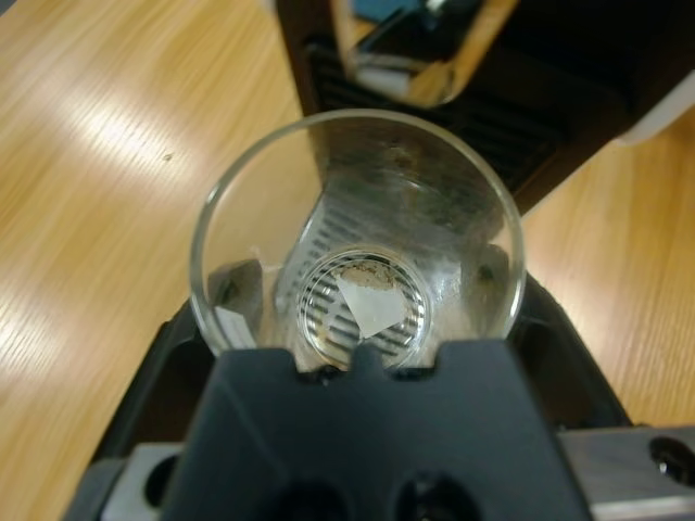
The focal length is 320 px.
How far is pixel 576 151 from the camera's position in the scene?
0.079m

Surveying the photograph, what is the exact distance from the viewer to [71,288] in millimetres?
179

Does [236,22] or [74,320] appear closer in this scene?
[74,320]

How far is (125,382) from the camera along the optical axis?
0.166m

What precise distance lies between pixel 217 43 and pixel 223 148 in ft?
0.286

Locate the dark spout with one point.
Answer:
[434,42]

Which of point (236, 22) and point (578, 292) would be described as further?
point (236, 22)

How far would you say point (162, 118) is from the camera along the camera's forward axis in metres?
0.208

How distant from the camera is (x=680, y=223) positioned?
19.1 centimetres

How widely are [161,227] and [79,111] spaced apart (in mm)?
109

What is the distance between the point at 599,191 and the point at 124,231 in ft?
0.940

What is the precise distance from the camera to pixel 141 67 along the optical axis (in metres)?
0.219

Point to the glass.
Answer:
(357, 163)

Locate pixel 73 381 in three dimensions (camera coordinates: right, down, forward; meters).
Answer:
(-0.147, 0.052, 0.166)

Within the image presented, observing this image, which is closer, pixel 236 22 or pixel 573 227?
pixel 573 227

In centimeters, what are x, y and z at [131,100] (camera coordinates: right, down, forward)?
(-14.8, -12.1, 21.2)

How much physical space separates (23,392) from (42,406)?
1.4 centimetres

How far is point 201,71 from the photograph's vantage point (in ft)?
0.718

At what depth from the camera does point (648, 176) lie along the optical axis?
200 mm

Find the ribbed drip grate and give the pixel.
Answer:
(325,234)
